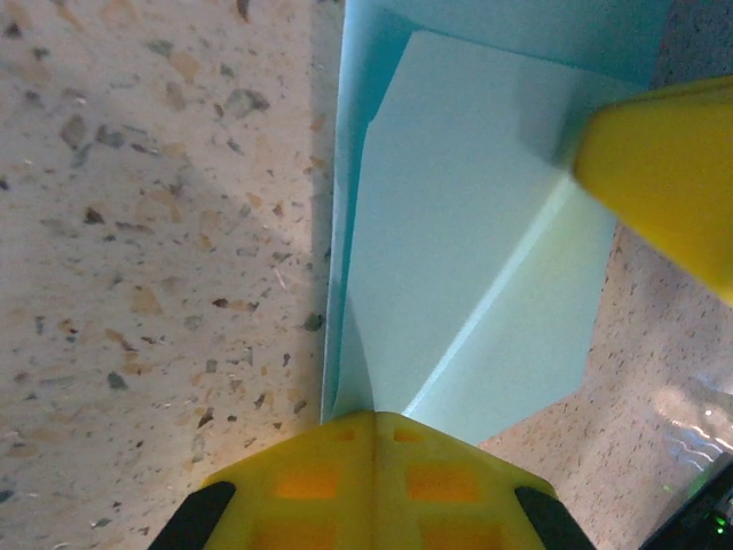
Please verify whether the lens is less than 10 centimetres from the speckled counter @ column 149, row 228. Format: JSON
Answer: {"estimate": true}
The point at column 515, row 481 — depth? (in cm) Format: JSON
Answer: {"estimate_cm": 6.4}
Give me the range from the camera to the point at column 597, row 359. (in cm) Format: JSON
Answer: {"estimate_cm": 14.9}
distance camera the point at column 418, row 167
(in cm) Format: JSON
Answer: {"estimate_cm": 8.1}
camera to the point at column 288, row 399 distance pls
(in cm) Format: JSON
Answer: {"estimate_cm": 7.9}
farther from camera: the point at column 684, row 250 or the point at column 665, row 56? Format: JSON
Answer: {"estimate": "point at column 665, row 56"}
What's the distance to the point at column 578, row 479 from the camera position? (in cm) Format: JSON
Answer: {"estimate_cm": 17.3}
